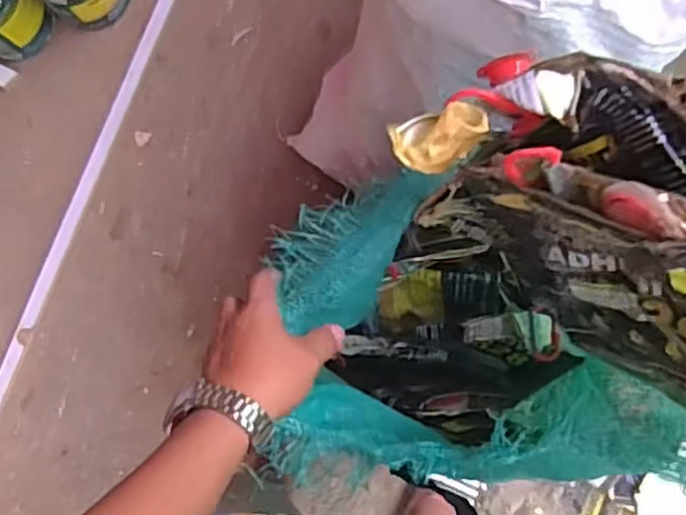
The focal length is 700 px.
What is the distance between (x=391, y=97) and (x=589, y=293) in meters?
0.365

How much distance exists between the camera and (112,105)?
137.9 cm

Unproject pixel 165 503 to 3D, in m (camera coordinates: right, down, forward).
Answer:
(-0.106, 0.147, 0.401)

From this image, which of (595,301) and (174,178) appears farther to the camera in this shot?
(174,178)

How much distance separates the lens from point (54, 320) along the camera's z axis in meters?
1.345

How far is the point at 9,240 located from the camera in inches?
54.19

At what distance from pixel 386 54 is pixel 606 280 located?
0.380 m

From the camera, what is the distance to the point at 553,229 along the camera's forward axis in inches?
20.21

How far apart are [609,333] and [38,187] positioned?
1.170 meters

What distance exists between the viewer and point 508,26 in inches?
24.12

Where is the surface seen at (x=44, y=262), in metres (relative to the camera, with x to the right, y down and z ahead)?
(-0.608, 0.011, 1.354)

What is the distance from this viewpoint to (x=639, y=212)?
1.215ft

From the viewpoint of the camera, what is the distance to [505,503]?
142.0 cm

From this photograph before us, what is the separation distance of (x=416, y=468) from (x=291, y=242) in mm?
213

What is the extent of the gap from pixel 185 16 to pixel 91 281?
1.856 ft

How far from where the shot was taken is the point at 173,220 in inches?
53.91

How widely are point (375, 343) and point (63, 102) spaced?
3.048 ft

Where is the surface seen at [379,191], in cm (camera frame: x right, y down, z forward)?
(3.0, -5.9, 64.0)

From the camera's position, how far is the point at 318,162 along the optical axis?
1.302m
